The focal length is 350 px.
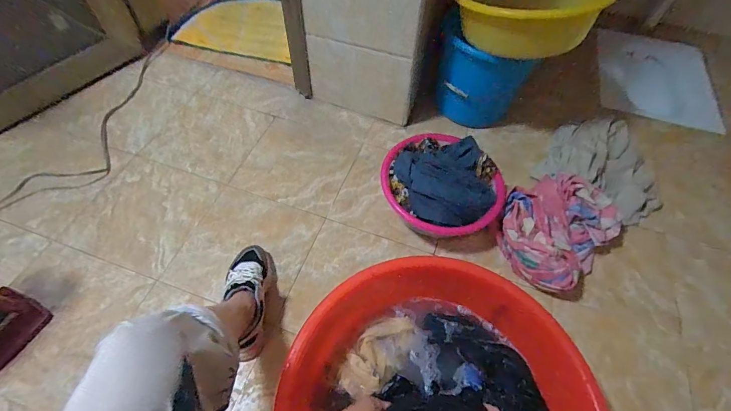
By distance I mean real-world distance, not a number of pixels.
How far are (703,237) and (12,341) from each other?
1.712 m

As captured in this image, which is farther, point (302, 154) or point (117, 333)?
point (302, 154)

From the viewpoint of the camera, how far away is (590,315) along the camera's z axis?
2.755 ft

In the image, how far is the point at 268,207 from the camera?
94.2 cm

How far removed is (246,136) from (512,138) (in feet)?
2.675

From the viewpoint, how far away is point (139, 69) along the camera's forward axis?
1.167 m

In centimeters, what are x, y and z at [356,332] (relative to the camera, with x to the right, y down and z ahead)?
(-1.8, 26.5, 73.6)

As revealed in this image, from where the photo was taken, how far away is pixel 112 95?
1.107 meters

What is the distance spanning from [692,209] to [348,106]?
3.522ft

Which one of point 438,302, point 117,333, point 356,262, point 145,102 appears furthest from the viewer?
point 145,102

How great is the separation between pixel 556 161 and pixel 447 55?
17.50 inches

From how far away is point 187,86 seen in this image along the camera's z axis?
1149mm

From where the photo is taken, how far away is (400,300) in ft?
2.512

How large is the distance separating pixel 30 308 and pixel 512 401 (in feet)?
3.276

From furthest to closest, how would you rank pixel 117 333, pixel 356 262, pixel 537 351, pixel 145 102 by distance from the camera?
pixel 145 102, pixel 356 262, pixel 537 351, pixel 117 333

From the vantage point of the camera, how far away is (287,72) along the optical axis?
49.48 inches

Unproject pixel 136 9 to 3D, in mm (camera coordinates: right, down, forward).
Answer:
(-747, -637, 1152)

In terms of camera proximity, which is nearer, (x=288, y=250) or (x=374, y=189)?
(x=288, y=250)

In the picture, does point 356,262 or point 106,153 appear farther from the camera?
point 106,153

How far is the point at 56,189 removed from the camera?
2.996ft

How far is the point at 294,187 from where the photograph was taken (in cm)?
97.3

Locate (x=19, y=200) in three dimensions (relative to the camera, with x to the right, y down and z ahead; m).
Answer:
(-0.867, -0.013, 0.887)

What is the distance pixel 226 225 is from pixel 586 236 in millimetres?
919
